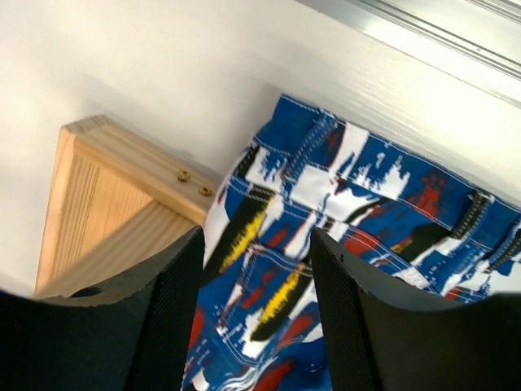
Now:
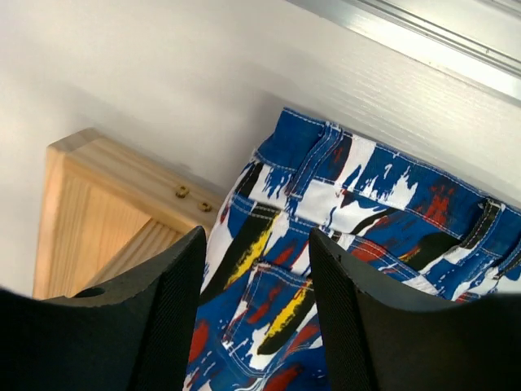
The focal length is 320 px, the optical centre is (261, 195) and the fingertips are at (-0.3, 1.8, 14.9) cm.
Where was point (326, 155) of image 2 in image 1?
[321, 142]
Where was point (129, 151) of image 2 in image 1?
[135, 137]
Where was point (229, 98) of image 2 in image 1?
[231, 87]
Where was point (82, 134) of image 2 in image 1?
[93, 119]
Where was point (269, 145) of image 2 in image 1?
[266, 130]
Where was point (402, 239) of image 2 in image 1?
[395, 229]
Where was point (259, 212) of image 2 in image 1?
[255, 193]
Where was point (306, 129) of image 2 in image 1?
[302, 115]
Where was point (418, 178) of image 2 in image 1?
[410, 169]
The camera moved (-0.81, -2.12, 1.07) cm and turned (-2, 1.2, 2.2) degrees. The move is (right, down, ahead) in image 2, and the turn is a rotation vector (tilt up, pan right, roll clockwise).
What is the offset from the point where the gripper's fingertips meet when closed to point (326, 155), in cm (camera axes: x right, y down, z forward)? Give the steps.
Match in image 1: (321, 142)
Lens distortion: small
Corrected for the turn = (321, 142) rotated by (2, -1.2, -2.2) degrees = (312, 129)
Parallax in y = 129 - 155 = -26 px
Pixels from centre = 129 - 195 = -66 px
Depth = (focal length * move down - pixels from centre * move ahead) / parallax = (320 * (-2.12) - (-66) * 1.07) / (-26) = (-678.4 - (-70.62)) / (-26) = -607.78 / (-26) = 23.4 cm
Right of the camera = (x - centre x) * depth / focal length = (326 - 261) * 23.4 / 320 = 4.8 cm
Down from the camera = (y - centre y) * depth / focal length = (155 - 195) * 23.4 / 320 = -2.9 cm
From the fingertips = (right, down, depth) - fingertips = (4.8, -2.9, 23.4) - (-0.3, 1.8, 14.9) = (5.1, -4.7, 8.5) cm
Is that point where the fingertips would close? no
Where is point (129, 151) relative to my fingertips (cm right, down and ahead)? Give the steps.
Match in image 1: (135, 137)
Lens distortion: small
Corrected for the turn = (135, 137) rotated by (2, -1.2, -2.2) degrees = (124, 130)
Parallax in y = 130 - 151 = -21 px
Pixels from centre = 130 - 195 = -65 px
Depth = (focal length * move down - pixels from centre * move ahead) / parallax = (320 * (-2.12) - (-65) * 1.07) / (-21) = (-678.4 - (-69.55)) / (-21) = -608.85 / (-21) = 29.0 cm
Right of the camera: about -12.1 cm
Down from the camera: about -3.9 cm
From the fingertips = (right, down, depth) - fingertips = (-12.1, -3.9, 29.0) - (-0.3, 1.8, 14.9) = (-11.8, -5.7, 14.1) cm
Is that point where the fingertips would close? no
